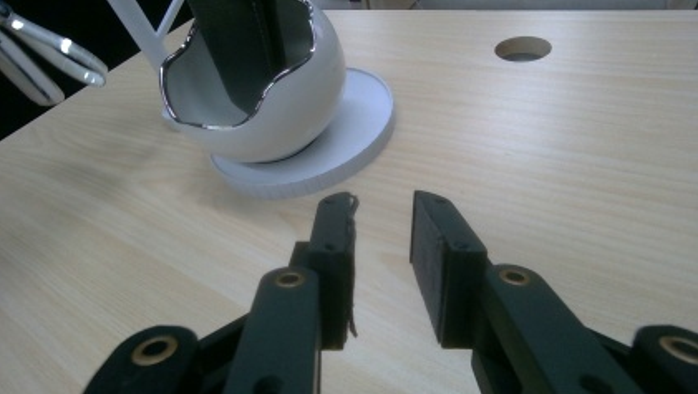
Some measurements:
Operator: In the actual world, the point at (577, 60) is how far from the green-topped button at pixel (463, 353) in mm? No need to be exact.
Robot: I can't see the green-topped button here.
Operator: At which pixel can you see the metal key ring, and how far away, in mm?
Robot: I can't tell, because I don't see any metal key ring.
